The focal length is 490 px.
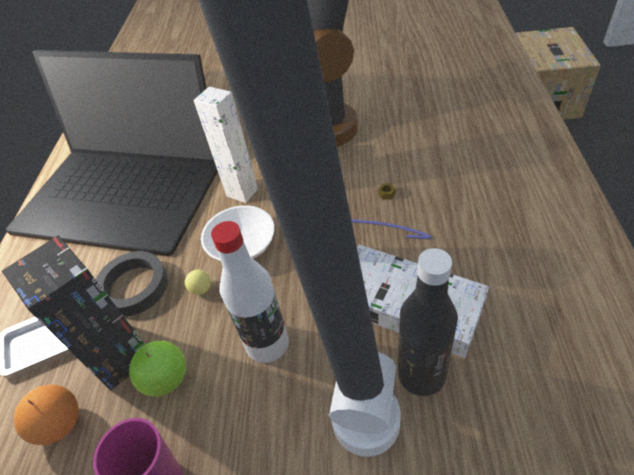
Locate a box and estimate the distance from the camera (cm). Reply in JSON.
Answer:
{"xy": [76, 310], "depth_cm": 54.3}

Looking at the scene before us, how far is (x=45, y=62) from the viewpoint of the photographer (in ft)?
2.890

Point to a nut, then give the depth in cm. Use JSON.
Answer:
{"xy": [386, 188], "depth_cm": 83.3}

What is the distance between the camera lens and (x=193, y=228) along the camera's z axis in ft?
2.722

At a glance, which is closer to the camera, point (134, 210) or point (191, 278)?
point (191, 278)

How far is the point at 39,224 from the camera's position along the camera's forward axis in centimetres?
86.0

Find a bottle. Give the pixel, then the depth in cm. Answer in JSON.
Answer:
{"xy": [427, 327], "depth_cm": 48.8}

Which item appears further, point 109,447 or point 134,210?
point 134,210

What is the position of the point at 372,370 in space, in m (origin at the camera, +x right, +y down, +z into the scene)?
(0.051, 0.122, 0.449)

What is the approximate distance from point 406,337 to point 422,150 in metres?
0.474

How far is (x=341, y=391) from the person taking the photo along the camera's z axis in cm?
48.7

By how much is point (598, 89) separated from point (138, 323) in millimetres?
2296

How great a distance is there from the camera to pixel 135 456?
547mm

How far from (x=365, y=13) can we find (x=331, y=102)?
53.2 cm

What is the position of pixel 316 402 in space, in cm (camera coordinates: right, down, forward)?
(-0.1, 20.5, 61.0)

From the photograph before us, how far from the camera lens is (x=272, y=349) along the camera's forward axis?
0.631 metres

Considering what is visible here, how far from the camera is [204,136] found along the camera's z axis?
0.887 meters

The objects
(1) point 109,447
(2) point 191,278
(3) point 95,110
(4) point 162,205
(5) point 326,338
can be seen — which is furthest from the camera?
(3) point 95,110

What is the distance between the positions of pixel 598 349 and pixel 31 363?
29.46 inches

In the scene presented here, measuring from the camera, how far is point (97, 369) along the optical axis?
2.005ft
